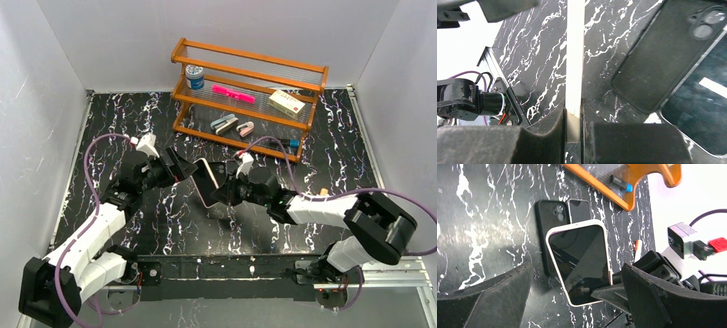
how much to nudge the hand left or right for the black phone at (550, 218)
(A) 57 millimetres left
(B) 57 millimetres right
A

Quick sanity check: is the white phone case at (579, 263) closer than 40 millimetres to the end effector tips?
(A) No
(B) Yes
A

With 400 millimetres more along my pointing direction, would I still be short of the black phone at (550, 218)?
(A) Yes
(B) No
B

